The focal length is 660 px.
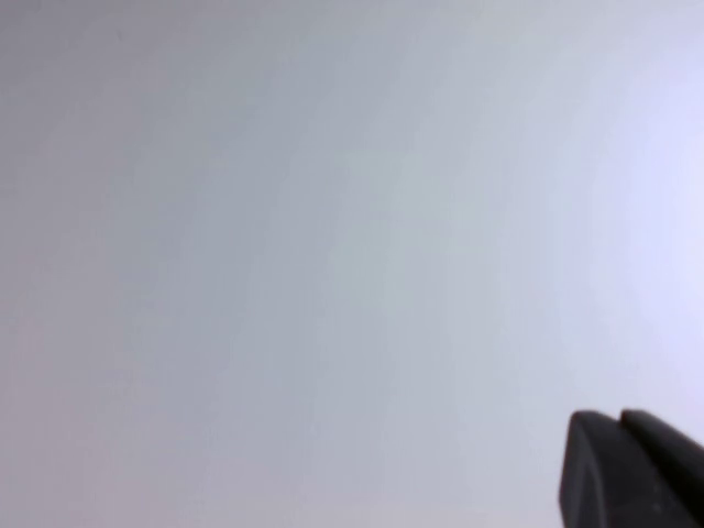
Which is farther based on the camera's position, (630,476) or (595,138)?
(595,138)

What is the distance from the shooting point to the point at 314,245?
1.519ft

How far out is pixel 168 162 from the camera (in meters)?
0.461

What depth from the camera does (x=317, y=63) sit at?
0.470 m

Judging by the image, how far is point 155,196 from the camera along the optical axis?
46.0cm

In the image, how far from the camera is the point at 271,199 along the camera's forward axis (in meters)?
0.463

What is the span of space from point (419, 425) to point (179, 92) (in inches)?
11.16

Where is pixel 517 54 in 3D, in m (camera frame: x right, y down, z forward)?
(0.124, -0.155, 0.476)

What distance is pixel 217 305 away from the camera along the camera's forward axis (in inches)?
18.01

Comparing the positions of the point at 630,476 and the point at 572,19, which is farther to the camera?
the point at 572,19

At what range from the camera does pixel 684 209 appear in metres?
0.475

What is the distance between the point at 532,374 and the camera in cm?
46.3

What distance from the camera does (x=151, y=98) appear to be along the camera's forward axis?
18.23 inches

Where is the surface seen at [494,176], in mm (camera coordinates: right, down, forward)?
(107, -67, 471)

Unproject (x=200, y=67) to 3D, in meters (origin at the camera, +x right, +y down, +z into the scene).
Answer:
(-0.099, -0.142, 0.465)

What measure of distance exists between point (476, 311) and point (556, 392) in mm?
77

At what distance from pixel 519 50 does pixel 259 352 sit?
282mm

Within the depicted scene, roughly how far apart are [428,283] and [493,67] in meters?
0.161

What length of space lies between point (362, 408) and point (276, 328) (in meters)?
0.081

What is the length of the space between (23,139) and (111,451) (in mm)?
220

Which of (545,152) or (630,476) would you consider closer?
(630,476)
